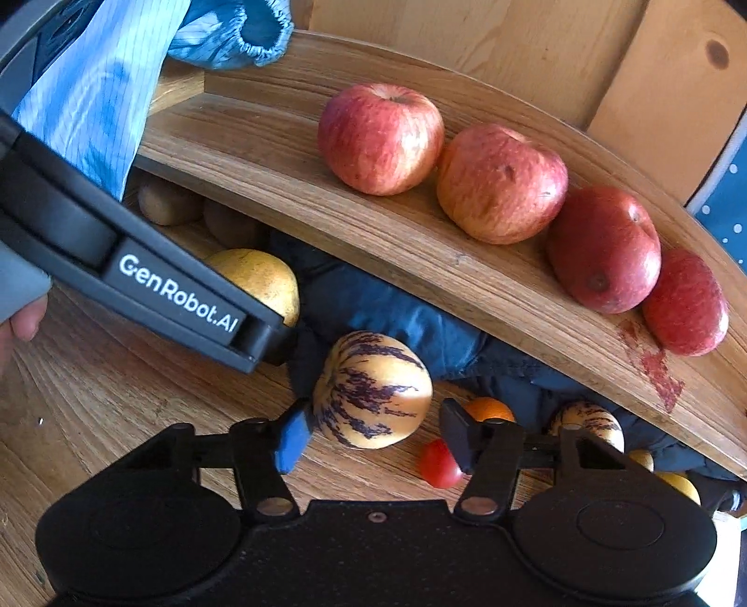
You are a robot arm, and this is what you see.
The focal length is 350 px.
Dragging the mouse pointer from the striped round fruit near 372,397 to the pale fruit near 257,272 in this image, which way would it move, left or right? left
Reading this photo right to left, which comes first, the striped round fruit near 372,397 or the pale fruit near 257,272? the striped round fruit
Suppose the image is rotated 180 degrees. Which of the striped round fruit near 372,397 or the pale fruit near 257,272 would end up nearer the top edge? the striped round fruit
